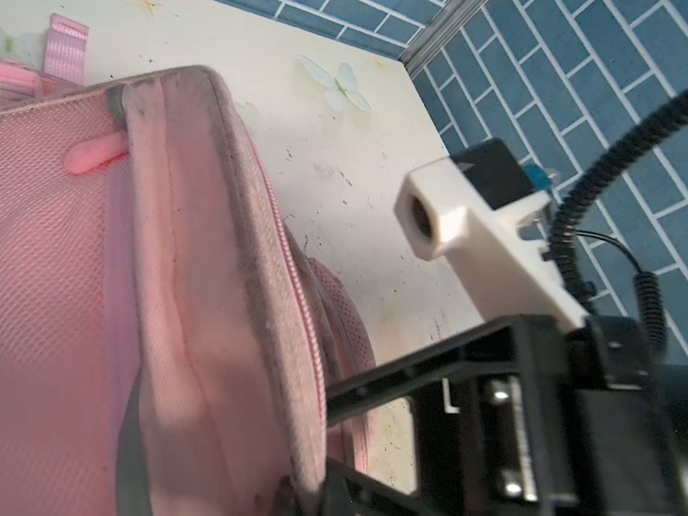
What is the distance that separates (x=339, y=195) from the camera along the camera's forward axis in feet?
1.492

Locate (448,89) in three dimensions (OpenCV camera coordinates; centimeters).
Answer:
(18.3, -28.3, 75.5)

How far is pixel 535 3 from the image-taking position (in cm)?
64.8

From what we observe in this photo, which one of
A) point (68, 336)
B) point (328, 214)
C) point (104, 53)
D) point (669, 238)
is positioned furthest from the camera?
point (669, 238)

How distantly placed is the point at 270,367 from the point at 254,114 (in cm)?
37.2

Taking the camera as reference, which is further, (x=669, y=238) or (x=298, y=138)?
(x=669, y=238)

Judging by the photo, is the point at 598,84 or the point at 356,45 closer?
the point at 598,84

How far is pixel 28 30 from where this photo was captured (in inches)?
11.54

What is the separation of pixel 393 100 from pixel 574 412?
588 mm

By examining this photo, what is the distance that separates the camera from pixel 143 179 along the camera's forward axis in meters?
0.148

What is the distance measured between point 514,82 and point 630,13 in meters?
0.153

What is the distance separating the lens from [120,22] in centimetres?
35.5

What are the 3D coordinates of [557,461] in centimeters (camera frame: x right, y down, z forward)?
(5.6, 5.0, 11.3)

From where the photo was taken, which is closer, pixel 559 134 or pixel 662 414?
pixel 662 414

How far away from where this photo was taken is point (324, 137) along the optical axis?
0.482 metres

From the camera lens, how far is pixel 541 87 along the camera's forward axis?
2.144 feet

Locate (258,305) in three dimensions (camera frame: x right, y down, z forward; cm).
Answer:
(-2.3, 1.2, 10.5)

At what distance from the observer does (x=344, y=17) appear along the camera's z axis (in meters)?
0.626

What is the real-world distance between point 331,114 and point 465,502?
1.511 ft

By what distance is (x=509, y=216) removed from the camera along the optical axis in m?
0.165

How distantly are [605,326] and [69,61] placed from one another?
0.381 meters

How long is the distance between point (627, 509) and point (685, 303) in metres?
0.594

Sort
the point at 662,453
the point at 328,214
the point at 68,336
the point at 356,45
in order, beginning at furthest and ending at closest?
the point at 356,45 > the point at 328,214 > the point at 68,336 > the point at 662,453
